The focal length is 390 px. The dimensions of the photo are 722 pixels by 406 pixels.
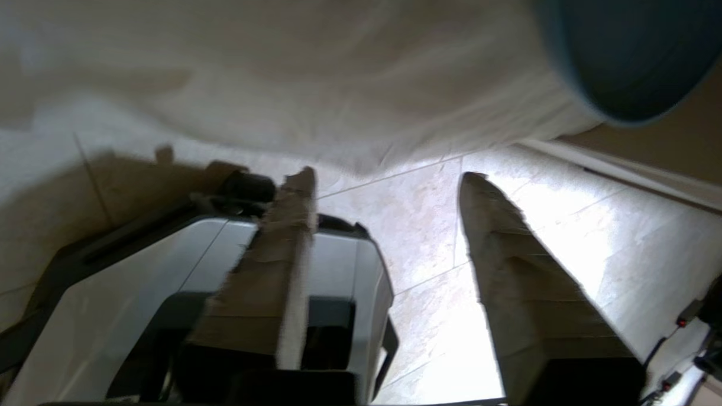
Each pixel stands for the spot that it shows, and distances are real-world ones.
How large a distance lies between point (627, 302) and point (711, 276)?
926 mm

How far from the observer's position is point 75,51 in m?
0.156

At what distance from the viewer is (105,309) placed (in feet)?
1.259

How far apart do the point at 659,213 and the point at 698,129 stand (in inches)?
66.17

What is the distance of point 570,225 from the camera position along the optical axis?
1255 millimetres

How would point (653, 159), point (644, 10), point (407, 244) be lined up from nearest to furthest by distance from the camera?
point (644, 10) → point (653, 159) → point (407, 244)

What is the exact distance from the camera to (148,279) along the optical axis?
39.1cm

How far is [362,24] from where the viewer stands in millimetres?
175

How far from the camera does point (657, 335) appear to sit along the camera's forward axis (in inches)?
81.18

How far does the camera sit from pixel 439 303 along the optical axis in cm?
112.4

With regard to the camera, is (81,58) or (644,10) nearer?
(81,58)

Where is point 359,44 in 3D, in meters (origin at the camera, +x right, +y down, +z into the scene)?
(-0.001, -0.075, 0.183)

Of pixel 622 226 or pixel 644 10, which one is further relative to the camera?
pixel 622 226

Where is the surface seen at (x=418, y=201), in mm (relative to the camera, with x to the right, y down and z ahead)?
(139, -4, 929)

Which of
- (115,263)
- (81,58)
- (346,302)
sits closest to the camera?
(81,58)

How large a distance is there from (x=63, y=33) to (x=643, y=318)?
238.5 centimetres

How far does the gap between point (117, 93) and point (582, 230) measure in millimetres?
1432

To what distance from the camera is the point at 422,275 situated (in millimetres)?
1049

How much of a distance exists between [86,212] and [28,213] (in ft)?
0.216

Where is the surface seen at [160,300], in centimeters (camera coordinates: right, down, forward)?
(-21.3, 10.4, 40.5)

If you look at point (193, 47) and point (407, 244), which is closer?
point (193, 47)

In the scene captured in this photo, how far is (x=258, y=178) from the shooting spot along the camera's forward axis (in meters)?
0.607

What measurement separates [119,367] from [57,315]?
8.5cm
